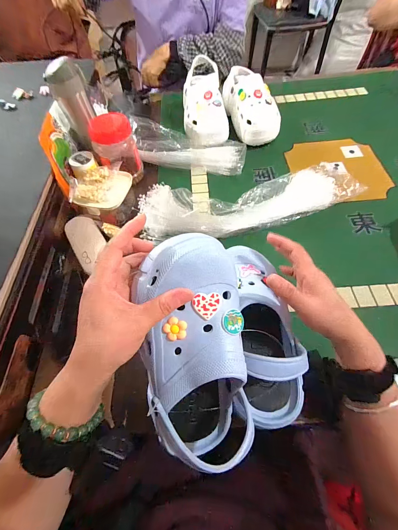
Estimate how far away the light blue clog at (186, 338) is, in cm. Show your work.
Opposite edges: (177, 235), (209, 473)
Actual size ≈ 24.3 cm
Size in the image = √((209 − 177)² + (473 − 235)²) = 240 px
Focal length ≈ 250 px
Depth = focal length × actual size / size in the image = 250 × 24.3 / 240 = 25.3 cm
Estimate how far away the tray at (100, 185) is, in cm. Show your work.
Opposite edges: (70, 187), (131, 187)
Actual size ≈ 12.7 cm
Size in the image = 131 − 70 = 61 px
Depth = focal length × actual size / size in the image = 250 × 12.7 / 61 = 52.0 cm
